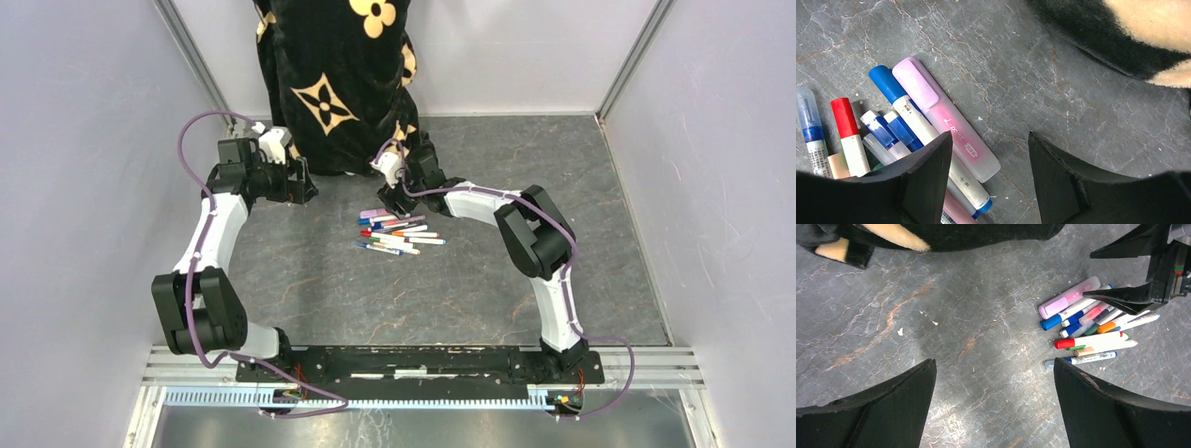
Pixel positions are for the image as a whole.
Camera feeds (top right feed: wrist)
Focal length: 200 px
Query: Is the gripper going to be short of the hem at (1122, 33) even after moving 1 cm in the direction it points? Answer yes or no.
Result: yes
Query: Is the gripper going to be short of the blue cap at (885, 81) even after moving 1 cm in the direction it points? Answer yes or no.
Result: yes
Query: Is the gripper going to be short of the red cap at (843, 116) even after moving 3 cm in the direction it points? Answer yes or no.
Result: no
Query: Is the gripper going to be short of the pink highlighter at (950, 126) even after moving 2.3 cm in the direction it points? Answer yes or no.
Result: no
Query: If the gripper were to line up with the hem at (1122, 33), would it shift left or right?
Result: right
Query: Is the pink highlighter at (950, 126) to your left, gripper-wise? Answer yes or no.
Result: yes
